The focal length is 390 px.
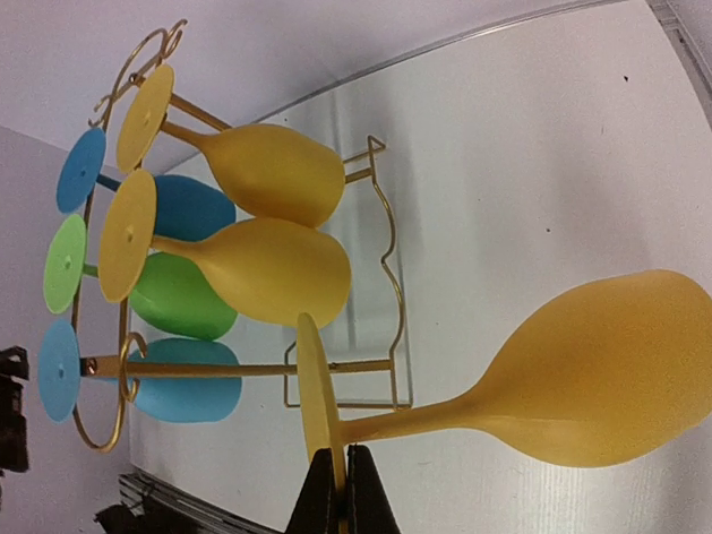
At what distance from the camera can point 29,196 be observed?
2.061 ft

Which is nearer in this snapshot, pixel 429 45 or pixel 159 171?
pixel 429 45

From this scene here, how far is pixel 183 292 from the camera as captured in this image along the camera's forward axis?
1.014 feet

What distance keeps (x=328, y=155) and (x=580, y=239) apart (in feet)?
0.890

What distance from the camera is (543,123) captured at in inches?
15.92

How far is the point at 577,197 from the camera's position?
37.2cm

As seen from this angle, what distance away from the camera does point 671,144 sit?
0.318m

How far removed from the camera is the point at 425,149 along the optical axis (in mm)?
485

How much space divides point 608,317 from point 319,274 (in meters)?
0.199

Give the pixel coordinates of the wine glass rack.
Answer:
(265, 367)

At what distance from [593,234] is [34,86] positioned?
0.905 meters

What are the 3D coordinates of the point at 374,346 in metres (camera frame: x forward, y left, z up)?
(0.472, -0.022, -0.098)

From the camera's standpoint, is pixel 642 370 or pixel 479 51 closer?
pixel 642 370

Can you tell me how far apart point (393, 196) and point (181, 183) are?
0.265m

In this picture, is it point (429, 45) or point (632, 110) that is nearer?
point (632, 110)

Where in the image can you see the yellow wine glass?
(603, 381)

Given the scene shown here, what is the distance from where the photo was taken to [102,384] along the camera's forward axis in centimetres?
72.3

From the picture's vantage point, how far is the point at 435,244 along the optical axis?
454mm

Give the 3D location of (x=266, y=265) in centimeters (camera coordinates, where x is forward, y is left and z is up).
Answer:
(24.8, 5.8, 0.1)
